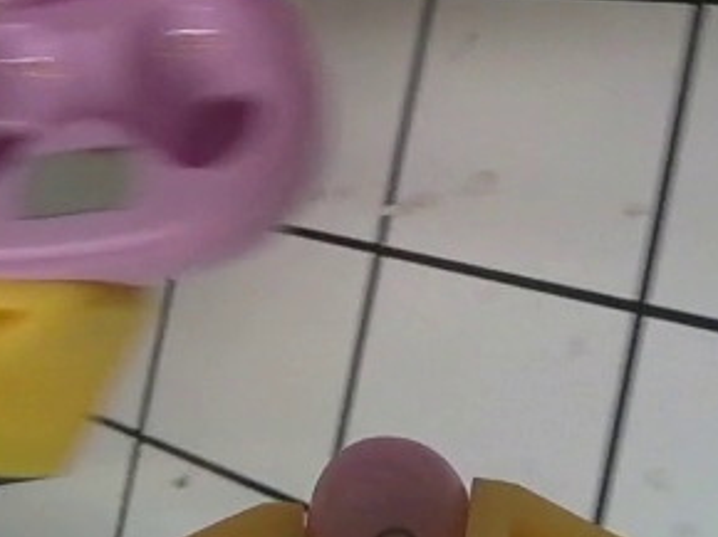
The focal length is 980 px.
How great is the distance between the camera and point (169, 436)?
413 millimetres

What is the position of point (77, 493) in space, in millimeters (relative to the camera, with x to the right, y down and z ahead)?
(-124, 99, 441)

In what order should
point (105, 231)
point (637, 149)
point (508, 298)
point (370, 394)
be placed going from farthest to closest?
point (370, 394)
point (508, 298)
point (637, 149)
point (105, 231)

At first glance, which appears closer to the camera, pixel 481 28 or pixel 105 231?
pixel 105 231

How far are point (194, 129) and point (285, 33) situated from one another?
0.02 m

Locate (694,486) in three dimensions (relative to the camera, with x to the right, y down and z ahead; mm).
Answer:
(100, 64, 296)

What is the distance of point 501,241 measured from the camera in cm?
33.6

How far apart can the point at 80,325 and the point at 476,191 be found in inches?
9.24

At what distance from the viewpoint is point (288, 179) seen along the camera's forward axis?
115mm

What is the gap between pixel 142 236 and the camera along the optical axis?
11.3 cm

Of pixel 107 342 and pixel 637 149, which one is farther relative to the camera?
pixel 637 149

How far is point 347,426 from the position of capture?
0.36 m

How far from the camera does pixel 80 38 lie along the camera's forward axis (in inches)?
4.88

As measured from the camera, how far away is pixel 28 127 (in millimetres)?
126

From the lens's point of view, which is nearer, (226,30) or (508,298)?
(226,30)

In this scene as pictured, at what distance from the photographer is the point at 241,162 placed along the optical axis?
11.3 centimetres

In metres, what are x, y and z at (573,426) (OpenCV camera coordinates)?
(0.069, 0.050, 0.318)

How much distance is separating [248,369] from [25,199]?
0.914ft

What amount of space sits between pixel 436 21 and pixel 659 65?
0.284ft

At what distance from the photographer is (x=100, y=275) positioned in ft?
0.39

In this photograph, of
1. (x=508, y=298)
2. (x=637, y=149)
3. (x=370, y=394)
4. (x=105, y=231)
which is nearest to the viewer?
(x=105, y=231)

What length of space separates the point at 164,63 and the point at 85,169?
0.056 ft
